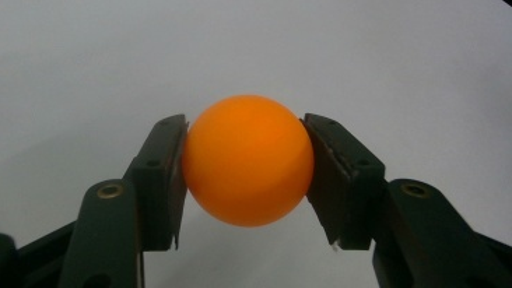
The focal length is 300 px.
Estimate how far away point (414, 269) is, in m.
0.052
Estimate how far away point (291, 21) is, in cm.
27.0
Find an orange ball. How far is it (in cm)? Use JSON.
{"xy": [246, 153], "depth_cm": 7.7}
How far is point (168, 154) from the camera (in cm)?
7.7
